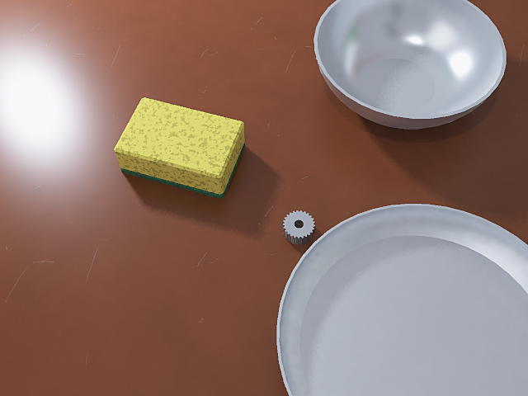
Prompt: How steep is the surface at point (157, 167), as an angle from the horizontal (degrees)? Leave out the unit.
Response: 90

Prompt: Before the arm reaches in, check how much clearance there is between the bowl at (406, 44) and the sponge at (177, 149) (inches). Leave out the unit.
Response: 3.2

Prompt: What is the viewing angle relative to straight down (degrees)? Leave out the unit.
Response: 32

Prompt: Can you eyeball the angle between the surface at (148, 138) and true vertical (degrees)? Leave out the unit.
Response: 90

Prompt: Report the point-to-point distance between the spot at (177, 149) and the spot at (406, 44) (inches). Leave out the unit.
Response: 10.2

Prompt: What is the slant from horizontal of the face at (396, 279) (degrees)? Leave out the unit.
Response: 0

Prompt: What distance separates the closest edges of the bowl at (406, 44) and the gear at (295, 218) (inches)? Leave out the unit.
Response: 3.9

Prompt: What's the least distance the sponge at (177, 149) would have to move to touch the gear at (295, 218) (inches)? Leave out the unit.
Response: 2.3

